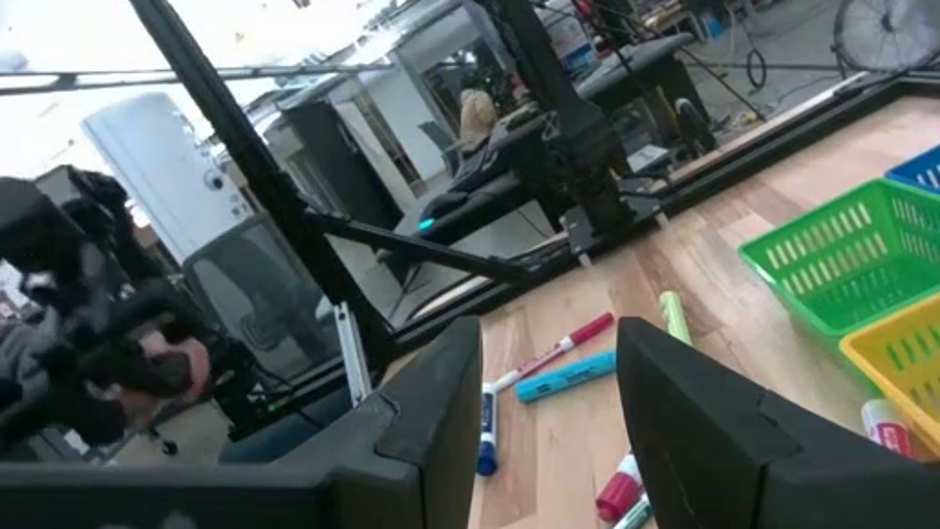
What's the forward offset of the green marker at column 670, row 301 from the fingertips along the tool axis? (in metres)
Looks like 0.367 metres.

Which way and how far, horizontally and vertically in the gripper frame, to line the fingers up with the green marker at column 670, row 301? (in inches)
It's 5.6 inches to the right and 7.0 inches down in the gripper's frame.

